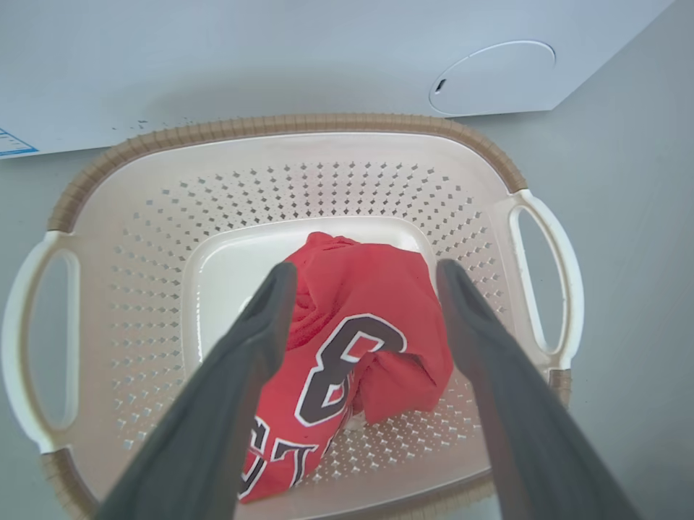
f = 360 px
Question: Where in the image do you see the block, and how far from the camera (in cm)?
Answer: The camera can't see the block from here.

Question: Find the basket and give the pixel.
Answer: (291, 123)

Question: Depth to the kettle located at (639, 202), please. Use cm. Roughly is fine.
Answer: I'd need a view that shows the kettle, and this one doesn't.

